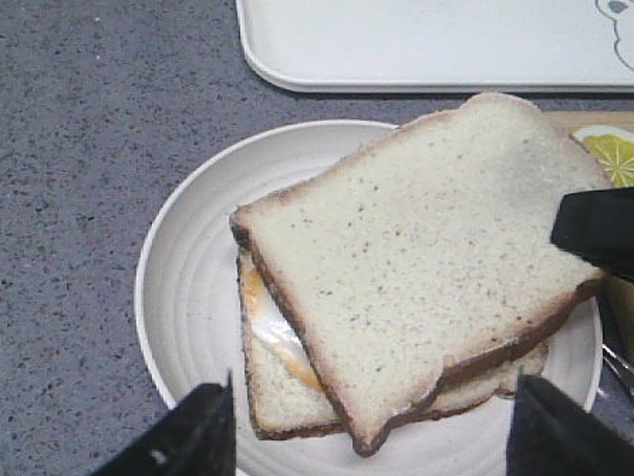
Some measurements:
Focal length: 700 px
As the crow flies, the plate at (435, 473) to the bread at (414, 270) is eighty-one millimetres.
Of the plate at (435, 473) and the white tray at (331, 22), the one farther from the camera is the white tray.
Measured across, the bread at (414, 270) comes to one hundred forty-three millimetres.
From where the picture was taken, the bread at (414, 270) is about two hundred seventy-three millimetres away.
